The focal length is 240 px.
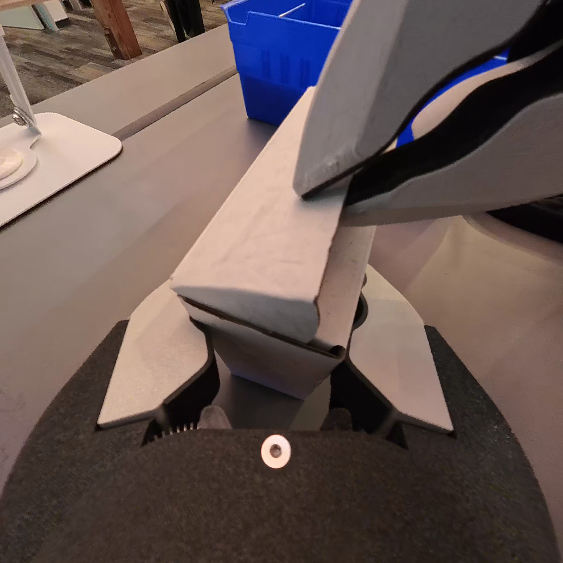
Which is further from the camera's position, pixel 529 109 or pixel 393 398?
pixel 393 398

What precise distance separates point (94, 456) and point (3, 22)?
4939mm

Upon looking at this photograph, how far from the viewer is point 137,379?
6.7 centimetres

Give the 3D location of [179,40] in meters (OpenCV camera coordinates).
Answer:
(-0.625, -1.469, 1.469)

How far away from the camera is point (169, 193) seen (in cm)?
24.9

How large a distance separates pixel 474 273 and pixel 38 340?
1.107 feet

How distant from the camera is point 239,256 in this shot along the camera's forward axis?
6.5cm

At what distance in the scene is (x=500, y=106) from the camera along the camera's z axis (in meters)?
0.047

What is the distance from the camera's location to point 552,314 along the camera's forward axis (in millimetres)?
187

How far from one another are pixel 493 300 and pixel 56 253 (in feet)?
1.190

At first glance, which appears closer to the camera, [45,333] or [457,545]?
[457,545]

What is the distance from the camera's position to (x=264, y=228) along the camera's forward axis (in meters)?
0.068

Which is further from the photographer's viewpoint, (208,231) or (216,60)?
(216,60)

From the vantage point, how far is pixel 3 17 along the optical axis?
260.6cm

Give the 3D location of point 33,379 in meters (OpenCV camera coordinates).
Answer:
(-0.161, 0.064, 0.156)

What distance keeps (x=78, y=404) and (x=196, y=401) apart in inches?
1.11

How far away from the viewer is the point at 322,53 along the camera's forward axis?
228 mm
